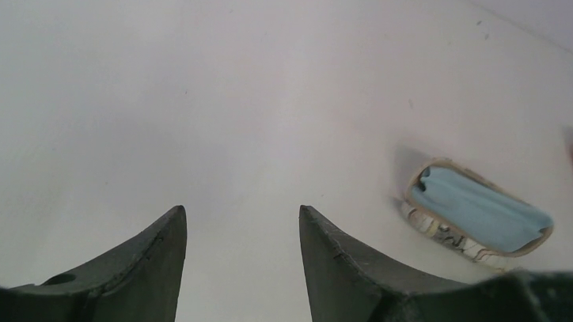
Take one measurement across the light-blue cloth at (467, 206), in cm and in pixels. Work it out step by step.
Physical size: about 13.4 cm
Opposite edges: (417, 184), (536, 238)
Size in the image = sqrt((536 - 417)^2 + (238 - 184)^2) = 131 px
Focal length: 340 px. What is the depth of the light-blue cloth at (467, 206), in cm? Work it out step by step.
Distance = focal length * physical size / size in the image = 340 * 13.4 / 131 = 34.8 cm
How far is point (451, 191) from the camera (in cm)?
34.4
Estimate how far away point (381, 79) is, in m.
0.426
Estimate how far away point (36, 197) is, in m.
0.254
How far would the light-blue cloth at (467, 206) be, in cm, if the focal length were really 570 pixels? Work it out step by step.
Distance = focal length * physical size / size in the image = 570 * 13.4 / 131 = 58.3 cm
